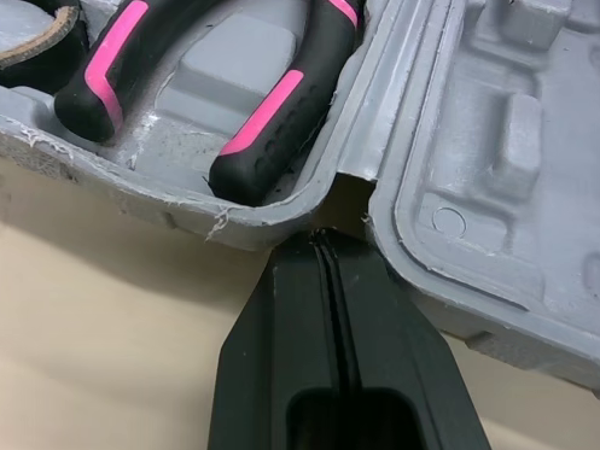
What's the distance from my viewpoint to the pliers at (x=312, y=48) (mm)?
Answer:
Roughly 102 mm from the viewpoint.
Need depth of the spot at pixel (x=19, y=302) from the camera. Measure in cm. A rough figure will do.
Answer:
The camera is 11 cm from the spot at pixel (x=19, y=302).
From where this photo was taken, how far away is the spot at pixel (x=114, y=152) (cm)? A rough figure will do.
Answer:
Looks like 10 cm.
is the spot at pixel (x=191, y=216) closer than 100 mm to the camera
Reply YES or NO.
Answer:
YES.
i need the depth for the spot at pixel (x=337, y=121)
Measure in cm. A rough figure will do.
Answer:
Estimated at 9 cm.
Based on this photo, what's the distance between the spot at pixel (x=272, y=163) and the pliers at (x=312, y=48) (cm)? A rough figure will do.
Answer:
Somewhere around 3 cm.
